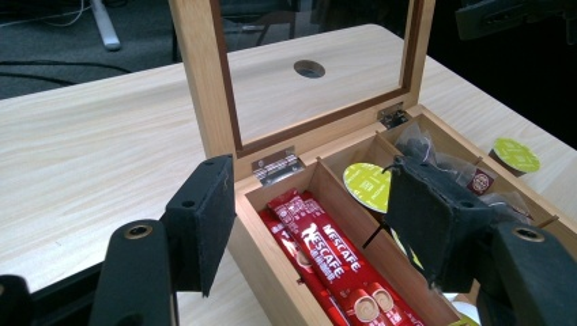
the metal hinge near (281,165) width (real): 20 millimeters
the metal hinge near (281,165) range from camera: 224 millimeters
